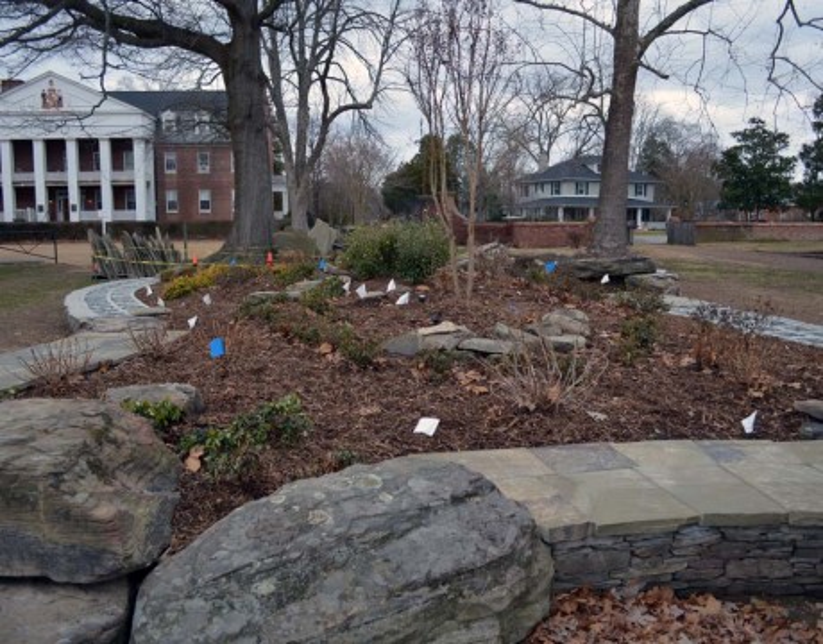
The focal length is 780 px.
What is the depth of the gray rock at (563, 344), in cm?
580.3
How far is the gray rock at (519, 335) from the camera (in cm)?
588.5
